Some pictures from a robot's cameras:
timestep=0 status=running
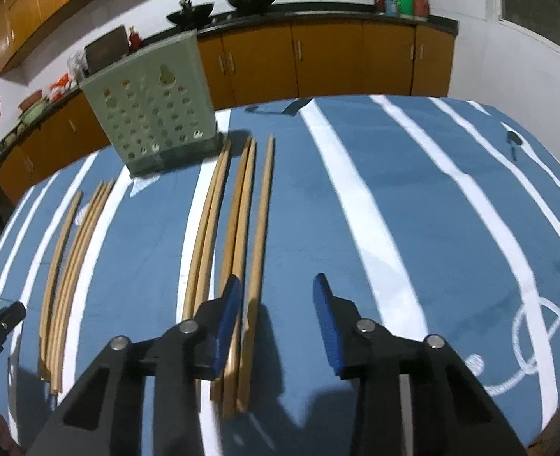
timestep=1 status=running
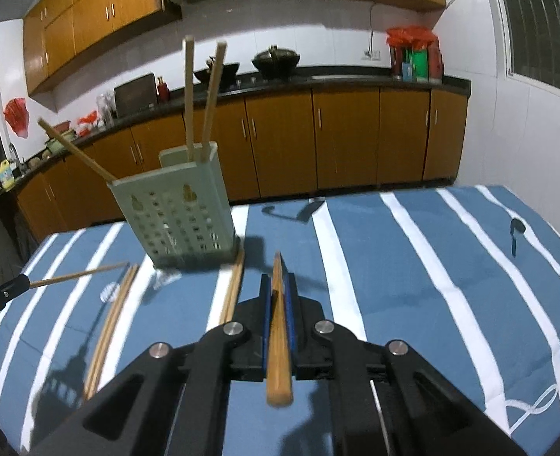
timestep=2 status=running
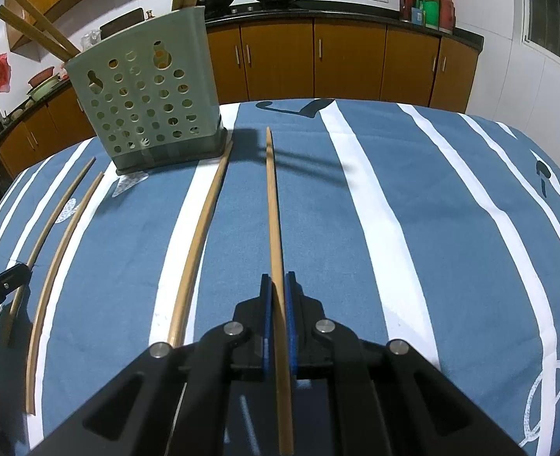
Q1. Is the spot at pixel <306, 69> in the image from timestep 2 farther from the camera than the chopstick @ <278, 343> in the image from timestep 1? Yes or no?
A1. yes

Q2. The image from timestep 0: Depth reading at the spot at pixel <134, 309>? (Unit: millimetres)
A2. 153 mm

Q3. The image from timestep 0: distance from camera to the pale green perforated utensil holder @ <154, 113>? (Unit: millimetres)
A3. 209 mm

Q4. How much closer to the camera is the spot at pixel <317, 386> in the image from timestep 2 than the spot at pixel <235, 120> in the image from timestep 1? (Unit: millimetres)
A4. 1175 mm

